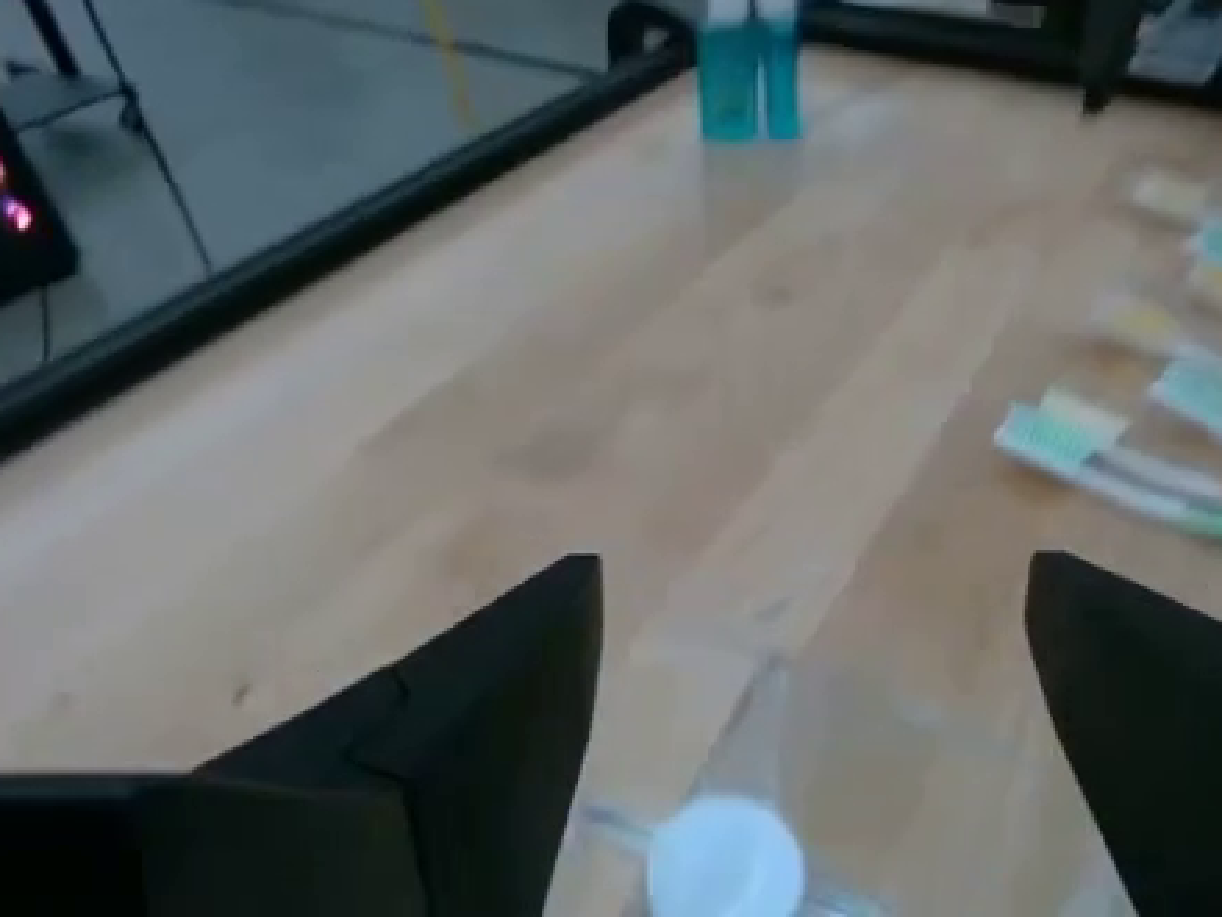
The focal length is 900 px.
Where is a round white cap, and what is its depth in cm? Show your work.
Pixel: (723, 860)
Opposite edges: (648, 855), (801, 855)
Size in the image = 801 - 648 = 153 px
Physical size ~ 3.7 cm
Distance from the camera = focal length * physical size / size in the image = 900 * 3.7 / 153 = 21.8 cm
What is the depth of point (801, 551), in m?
0.296
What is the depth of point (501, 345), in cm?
39.0
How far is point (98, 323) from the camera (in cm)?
201.8
